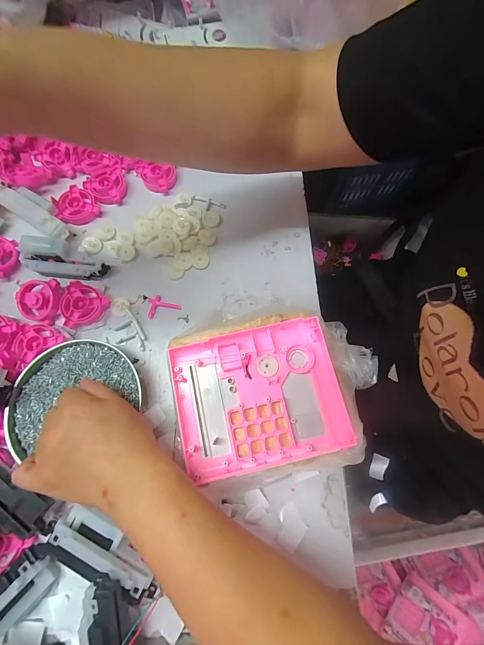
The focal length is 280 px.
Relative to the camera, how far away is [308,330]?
30.7cm

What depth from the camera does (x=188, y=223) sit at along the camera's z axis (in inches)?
14.83

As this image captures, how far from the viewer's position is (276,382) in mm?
295

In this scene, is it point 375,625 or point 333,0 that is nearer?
point 333,0

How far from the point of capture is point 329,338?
30.7 centimetres

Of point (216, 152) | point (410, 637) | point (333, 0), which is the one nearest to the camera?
point (216, 152)

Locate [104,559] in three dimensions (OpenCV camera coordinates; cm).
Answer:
(-11.6, 20.1, 23.8)

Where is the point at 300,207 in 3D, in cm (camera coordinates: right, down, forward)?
(8.4, -16.4, 40.1)

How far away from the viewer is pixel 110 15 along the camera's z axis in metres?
0.418

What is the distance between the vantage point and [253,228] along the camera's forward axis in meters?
0.387

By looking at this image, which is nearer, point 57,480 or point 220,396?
point 57,480

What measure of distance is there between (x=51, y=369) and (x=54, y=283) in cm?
10.2

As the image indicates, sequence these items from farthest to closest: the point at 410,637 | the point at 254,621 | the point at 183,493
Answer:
the point at 410,637 → the point at 183,493 → the point at 254,621

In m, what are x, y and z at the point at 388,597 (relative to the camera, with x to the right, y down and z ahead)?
(0.372, 0.702, 0.718)

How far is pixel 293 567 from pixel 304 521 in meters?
0.088

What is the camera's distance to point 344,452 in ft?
0.878

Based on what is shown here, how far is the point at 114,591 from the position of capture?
0.725 ft

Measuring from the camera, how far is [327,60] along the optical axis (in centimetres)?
21.6

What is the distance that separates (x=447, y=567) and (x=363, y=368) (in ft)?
2.557

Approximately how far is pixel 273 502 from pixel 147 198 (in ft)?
1.352

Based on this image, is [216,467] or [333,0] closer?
[216,467]

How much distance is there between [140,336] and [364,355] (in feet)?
0.845

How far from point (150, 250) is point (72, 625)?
38.4cm
